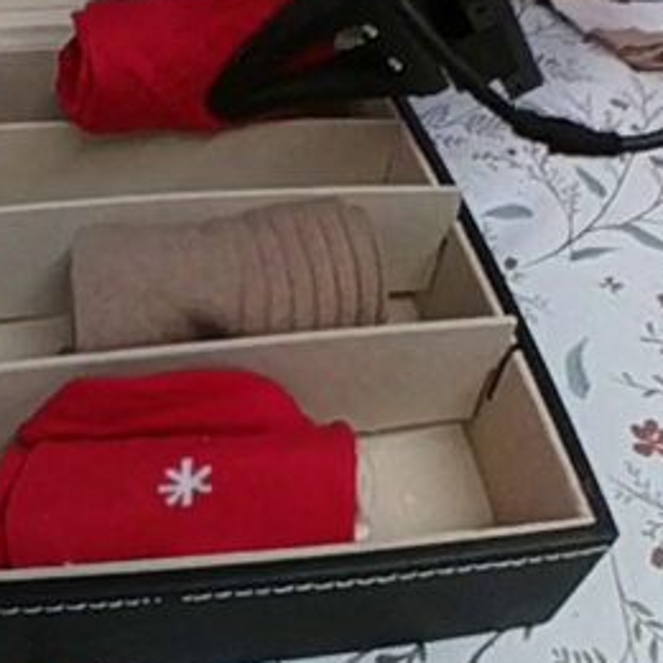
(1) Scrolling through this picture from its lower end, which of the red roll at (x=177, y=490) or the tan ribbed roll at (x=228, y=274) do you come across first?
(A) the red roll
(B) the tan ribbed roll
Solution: (A) the red roll
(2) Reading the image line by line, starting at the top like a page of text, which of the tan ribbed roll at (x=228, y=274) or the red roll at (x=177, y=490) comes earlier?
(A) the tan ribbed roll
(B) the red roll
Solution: (A) the tan ribbed roll
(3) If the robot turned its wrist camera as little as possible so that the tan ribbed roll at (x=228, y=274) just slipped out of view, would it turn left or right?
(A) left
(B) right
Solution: (B) right
